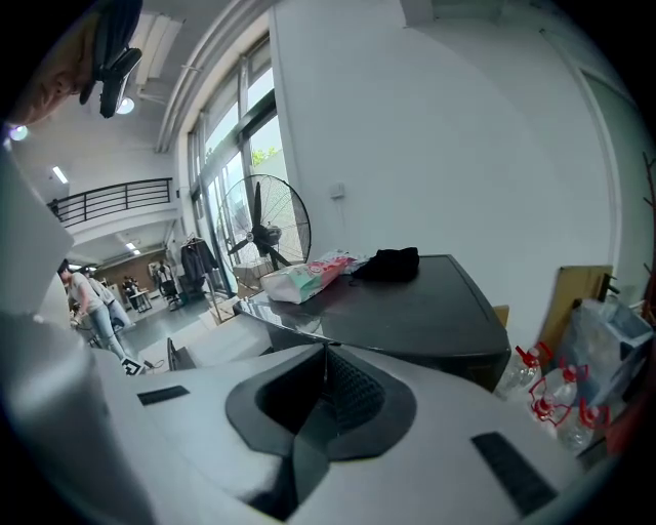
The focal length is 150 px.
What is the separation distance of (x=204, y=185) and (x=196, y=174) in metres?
0.611

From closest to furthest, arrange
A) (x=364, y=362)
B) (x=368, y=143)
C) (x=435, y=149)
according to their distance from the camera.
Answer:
1. (x=364, y=362)
2. (x=435, y=149)
3. (x=368, y=143)

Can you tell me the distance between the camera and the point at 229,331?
0.341 m

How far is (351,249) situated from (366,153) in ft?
1.975

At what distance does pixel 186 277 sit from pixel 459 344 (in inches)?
155.39

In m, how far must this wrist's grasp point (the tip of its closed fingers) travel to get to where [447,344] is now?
0.163

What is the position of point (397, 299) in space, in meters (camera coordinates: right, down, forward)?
(0.136, 0.067, 0.283)

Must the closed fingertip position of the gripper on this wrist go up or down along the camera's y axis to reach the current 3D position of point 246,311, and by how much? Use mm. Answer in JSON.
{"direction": "down", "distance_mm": 64}

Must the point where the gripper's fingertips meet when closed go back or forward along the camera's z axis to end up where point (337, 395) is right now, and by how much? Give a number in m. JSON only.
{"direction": "back", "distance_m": 0.019}

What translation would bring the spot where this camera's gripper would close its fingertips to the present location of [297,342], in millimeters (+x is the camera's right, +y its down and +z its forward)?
(-44, 81, 144)

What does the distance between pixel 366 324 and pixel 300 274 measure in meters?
0.189

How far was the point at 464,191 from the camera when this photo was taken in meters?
0.578

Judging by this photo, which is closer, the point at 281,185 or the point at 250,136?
the point at 281,185

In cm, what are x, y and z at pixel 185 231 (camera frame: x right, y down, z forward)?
(-332.9, -80.9, 282.8)

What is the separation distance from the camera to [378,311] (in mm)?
261

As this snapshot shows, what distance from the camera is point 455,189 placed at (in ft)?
1.969

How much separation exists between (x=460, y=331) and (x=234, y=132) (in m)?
2.901

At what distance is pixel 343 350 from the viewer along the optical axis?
9.5 centimetres

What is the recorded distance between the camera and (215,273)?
2958mm

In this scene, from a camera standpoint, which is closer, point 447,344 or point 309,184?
point 447,344

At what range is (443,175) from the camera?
61.1 centimetres

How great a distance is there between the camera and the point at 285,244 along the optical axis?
1.085 meters

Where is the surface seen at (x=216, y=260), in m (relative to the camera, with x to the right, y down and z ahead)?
(-2.277, -0.099, 2.802)

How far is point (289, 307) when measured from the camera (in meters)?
0.345

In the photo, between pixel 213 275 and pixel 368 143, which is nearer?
pixel 368 143

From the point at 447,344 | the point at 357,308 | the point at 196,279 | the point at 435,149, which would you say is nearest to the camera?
the point at 447,344

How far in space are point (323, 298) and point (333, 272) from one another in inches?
3.75
